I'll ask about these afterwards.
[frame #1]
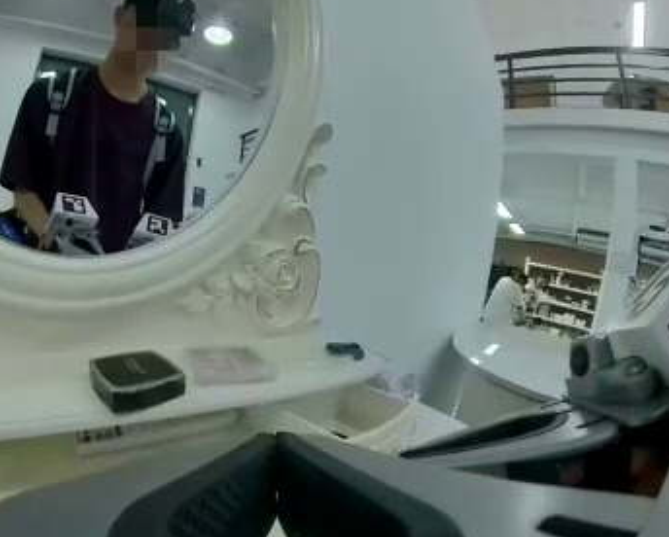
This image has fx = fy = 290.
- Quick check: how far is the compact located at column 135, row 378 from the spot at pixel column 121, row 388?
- 1.8 cm.
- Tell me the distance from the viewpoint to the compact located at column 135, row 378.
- 18.1 cm.
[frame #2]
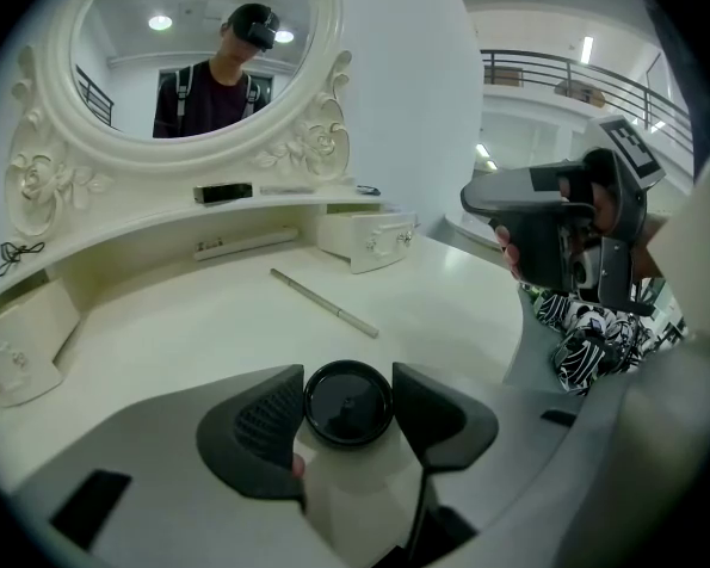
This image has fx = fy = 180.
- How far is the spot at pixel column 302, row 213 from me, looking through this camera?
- 31.4 cm.
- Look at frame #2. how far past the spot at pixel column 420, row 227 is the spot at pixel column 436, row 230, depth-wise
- 18.0 cm.
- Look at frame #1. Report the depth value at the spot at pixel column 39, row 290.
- 18.0 cm.
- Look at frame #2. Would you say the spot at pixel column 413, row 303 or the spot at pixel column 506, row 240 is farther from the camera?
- The spot at pixel column 413, row 303.
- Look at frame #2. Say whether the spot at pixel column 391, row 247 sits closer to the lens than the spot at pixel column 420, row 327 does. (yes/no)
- No.
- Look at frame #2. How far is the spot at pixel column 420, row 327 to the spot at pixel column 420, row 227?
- 81.5 cm.
